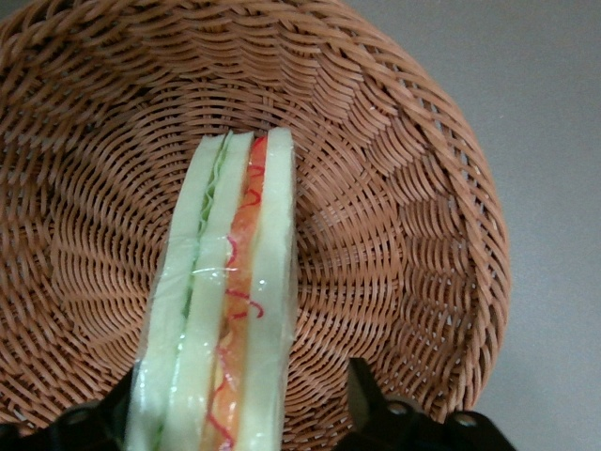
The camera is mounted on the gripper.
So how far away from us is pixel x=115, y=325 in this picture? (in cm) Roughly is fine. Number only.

23

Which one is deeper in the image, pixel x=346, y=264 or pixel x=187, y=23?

pixel x=346, y=264

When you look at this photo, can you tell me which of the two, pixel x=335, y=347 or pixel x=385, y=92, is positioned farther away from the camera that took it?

pixel x=335, y=347

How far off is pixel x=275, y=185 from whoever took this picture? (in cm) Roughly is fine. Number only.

16

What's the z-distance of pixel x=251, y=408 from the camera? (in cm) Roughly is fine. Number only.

12

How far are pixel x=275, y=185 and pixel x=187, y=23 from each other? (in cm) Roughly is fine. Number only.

8

